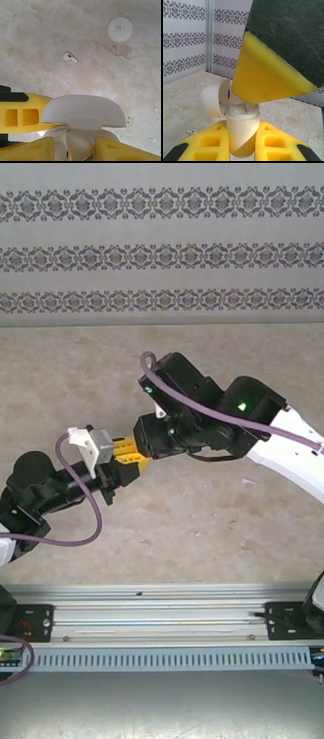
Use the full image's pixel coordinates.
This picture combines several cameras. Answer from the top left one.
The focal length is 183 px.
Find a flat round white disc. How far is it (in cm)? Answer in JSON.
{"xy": [119, 29], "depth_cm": 34.7}
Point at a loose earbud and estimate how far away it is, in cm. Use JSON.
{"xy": [70, 57], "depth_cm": 38.4}
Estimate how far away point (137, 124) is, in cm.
34.1
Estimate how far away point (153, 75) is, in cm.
34.2
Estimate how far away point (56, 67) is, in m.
0.399
